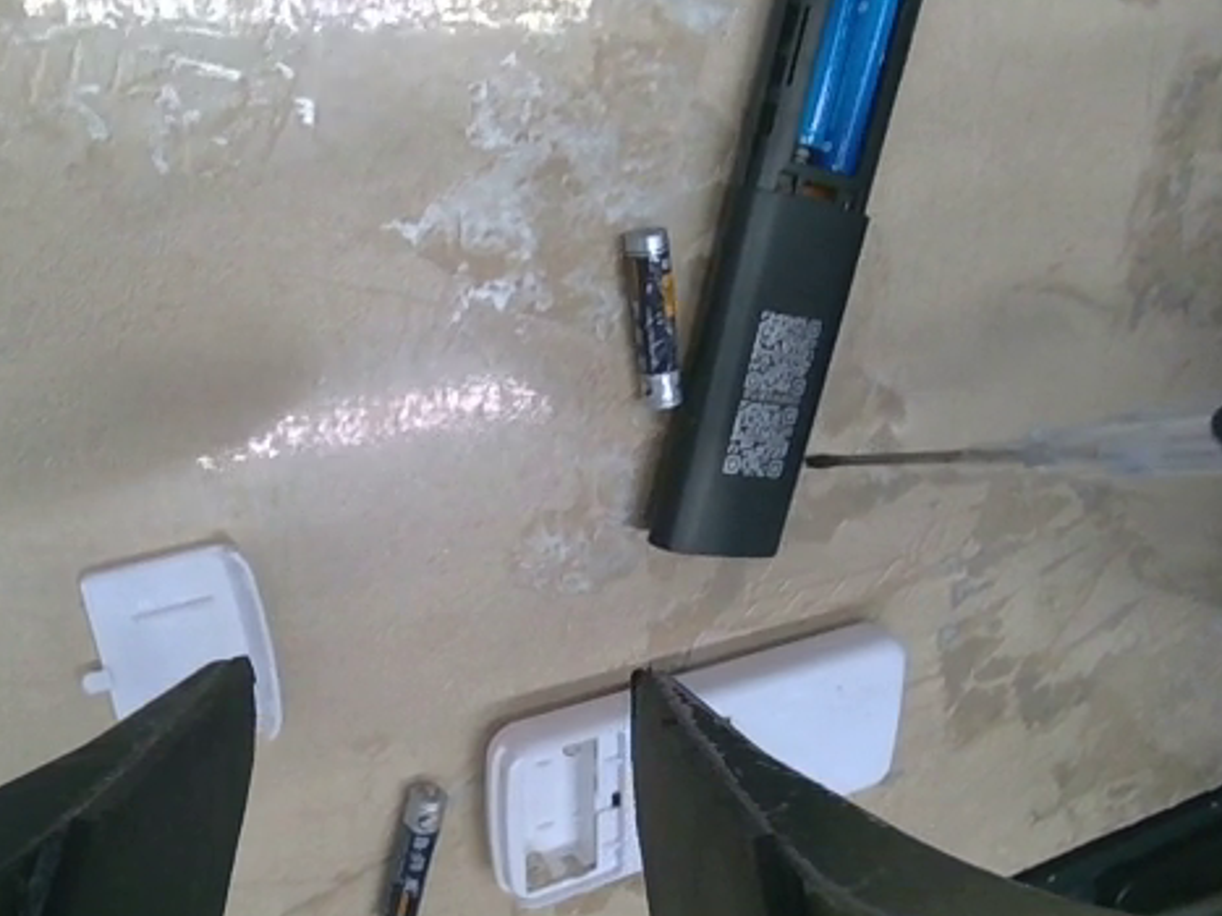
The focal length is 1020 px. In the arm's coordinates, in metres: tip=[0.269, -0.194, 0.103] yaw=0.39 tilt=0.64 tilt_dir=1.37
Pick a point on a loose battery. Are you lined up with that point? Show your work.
Loose battery: pixel (652, 320)
Where the gripper would land if lowered vertically: (298, 506)
Error right in the image ≈ 0.083 m
Error up in the image ≈ 0.038 m
Image right, in the arm's axes = (cos(yaw), sin(yaw)) = (cos(0.39), sin(0.39)) = (0.925, 0.380)
Image up, in the arm's axes = (-sin(yaw), cos(yaw)) = (-0.380, 0.925)
Move = error right × image right + error up × image up = 0.083 × (0.925, 0.380) + 0.038 × (-0.380, 0.925) = (0.062, 0.067) m
New position = tip + move = (0.269, -0.194) + (0.062, 0.067) = (0.331, -0.127) m
Distance to move = √(0.062² + 0.067²) = 0.091 m
Lined up (within 0.02 m)? 0.091 ≥ 0.02, so no
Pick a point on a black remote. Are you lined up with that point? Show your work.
Black remote: pixel (762, 380)
Where the gripper would land if lowered vertically: (298, 506)
Error right in the image ≈ 0.111 m
Error up in the image ≈ 0.023 m
Image right, in the arm's axes = (cos(yaw), sin(yaw)) = (cos(0.39), sin(0.39)) = (0.925, 0.380)
Image up, in the arm's axes = (-sin(yaw), cos(yaw)) = (-0.380, 0.925)
Move = error right × image right + error up × image up = 0.111 × (0.925, 0.380) + 0.023 × (-0.380, 0.925) = (0.094, 0.063) m
New position = tip + move = (0.269, -0.194) + (0.094, 0.063) = (0.363, -0.131) m
Distance to move = √(0.094² + 0.063²) = 0.113 m
Lined up (within 0.02 m)? 0.113 ≥ 0.02, so no
